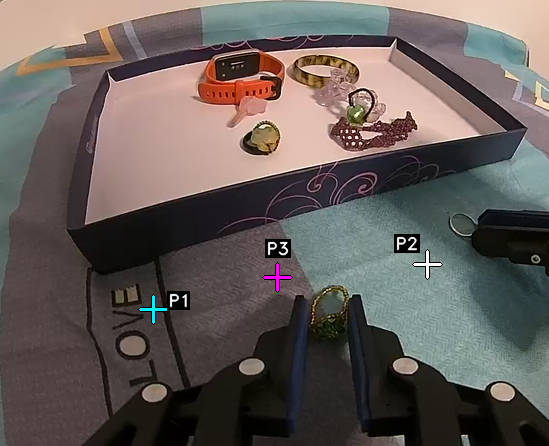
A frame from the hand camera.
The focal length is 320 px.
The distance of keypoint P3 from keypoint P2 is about 7.3 centimetres.
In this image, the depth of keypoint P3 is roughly 14.0 centimetres.
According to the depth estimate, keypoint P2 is 14.2 centimetres from the camera.
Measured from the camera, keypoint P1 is 12.8 centimetres away.
